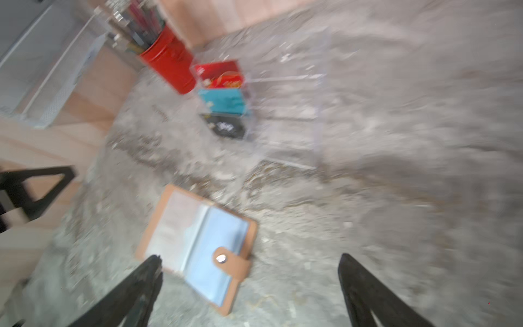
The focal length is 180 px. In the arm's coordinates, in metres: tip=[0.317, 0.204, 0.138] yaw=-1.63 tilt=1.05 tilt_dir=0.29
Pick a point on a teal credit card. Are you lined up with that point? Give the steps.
Teal credit card: at (224, 100)
Where the gripper would land, going straight down: (313, 266)
Gap right in the image ≈ -0.087 m
Gap up in the image ≈ 0.208 m
Image right, in the arm's axes = (cos(yaw), sin(yaw)) = (cos(-1.63), sin(-1.63)) = (-0.059, -0.998)
Image up, in the arm's axes = (-sin(yaw), cos(yaw)) = (0.998, -0.059)
Move = gap right × image right + gap up × image up = -0.087 × (-0.059, -0.998) + 0.208 × (0.998, -0.059) = (0.213, 0.075) m
New position = tip + move = (0.317, 0.204) + (0.213, 0.075) = (0.530, 0.279) m
Length of the move = √(0.213² + 0.075²) = 0.226 m
Lined up (within 0.02 m)? 0.226 ≥ 0.02, so no
